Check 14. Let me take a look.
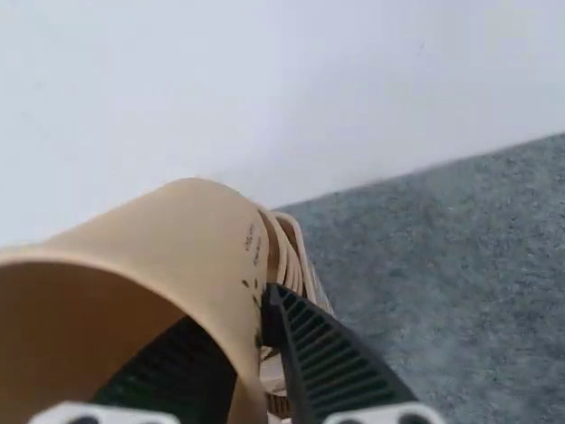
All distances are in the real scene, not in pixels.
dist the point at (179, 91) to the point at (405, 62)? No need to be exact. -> 19cm
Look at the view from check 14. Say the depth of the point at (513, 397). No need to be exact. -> 26cm
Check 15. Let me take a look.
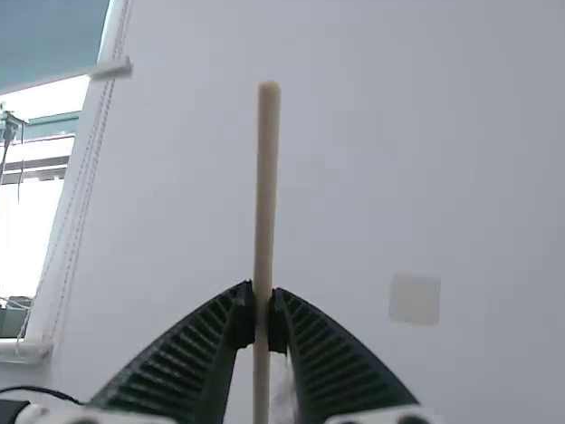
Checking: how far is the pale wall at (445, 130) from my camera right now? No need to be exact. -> 58cm
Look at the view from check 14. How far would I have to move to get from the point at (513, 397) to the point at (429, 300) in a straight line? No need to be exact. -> 8cm
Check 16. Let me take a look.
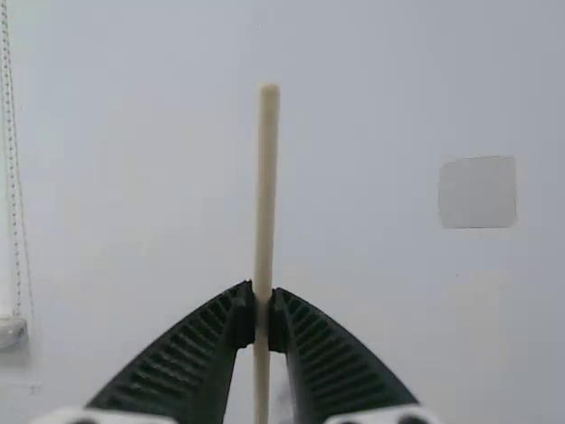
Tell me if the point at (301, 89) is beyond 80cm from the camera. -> no
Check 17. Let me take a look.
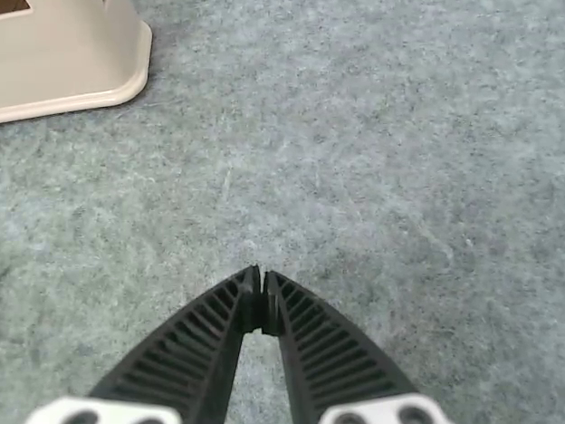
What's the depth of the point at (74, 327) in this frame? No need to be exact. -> 18cm
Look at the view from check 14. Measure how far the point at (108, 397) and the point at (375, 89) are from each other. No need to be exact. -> 33cm
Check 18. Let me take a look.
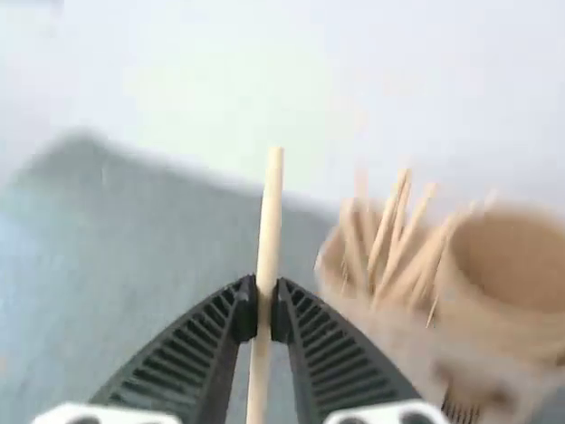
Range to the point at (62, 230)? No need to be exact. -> 53cm
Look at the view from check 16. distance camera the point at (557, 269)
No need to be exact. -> 34cm
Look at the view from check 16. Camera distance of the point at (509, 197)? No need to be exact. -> 35cm
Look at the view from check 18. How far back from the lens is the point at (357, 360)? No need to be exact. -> 9cm
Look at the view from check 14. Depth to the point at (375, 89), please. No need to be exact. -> 35cm
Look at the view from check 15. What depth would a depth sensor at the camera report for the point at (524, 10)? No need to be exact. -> 60cm
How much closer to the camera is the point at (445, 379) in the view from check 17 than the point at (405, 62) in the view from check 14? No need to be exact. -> 18cm
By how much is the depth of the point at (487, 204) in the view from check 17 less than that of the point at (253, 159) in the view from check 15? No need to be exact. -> 51cm
